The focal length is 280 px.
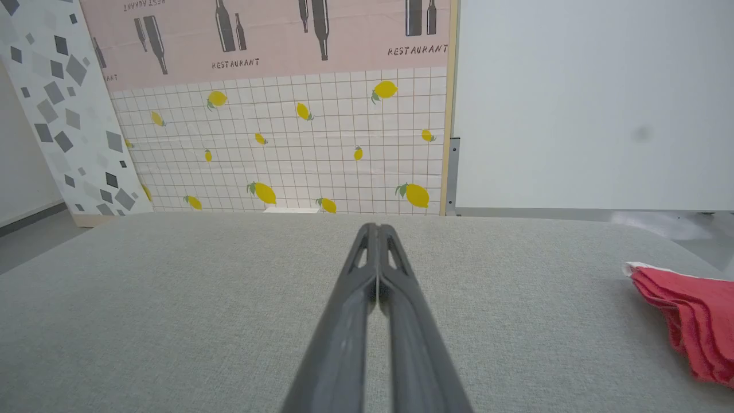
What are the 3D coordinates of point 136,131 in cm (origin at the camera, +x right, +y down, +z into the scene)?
(-90.5, -29.2, 108.2)

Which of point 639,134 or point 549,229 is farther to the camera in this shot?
point 639,134

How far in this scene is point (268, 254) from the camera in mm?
395

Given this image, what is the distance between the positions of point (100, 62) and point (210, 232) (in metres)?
1.05

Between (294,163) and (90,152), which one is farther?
(90,152)

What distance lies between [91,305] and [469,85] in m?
1.08

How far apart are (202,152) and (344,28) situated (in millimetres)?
690

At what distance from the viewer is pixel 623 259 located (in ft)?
1.16

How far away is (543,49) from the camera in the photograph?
2.941ft

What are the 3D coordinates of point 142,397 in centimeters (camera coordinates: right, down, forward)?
(-18.5, 15.8, 22.4)

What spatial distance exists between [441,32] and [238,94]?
26.79 inches

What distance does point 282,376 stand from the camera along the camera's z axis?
23.5 cm

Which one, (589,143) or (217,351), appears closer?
(217,351)

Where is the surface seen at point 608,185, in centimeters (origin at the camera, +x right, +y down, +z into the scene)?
(89.3, -7.5, 103.7)

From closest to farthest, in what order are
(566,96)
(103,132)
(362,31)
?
(362,31) → (566,96) → (103,132)

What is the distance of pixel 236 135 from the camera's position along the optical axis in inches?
40.22

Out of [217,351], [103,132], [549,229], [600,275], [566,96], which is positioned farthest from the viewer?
[103,132]

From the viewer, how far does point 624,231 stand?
429 mm

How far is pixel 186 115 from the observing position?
3.347 ft

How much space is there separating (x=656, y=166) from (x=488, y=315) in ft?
3.87

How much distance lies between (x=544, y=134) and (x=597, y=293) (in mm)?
872

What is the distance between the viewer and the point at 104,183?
1219 mm

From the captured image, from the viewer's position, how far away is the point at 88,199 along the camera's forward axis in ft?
4.20
